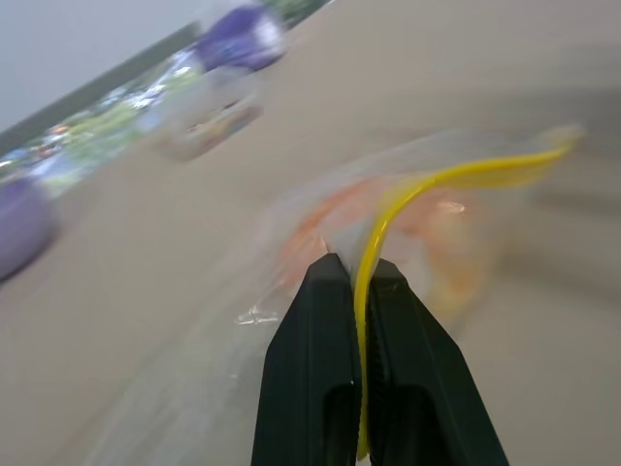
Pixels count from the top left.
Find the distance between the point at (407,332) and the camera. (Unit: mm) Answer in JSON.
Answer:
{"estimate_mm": 65}
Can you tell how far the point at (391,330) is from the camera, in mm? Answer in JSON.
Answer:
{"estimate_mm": 65}
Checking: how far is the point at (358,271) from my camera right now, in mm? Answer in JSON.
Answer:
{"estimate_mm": 75}
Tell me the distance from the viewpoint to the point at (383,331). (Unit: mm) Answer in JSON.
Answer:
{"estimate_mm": 65}
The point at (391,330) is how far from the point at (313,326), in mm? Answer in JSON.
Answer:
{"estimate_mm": 13}
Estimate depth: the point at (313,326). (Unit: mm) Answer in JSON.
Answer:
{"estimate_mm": 66}
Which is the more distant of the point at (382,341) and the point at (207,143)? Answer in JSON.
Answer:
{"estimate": "point at (207,143)"}
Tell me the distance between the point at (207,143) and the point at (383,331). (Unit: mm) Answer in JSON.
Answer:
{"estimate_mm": 334}
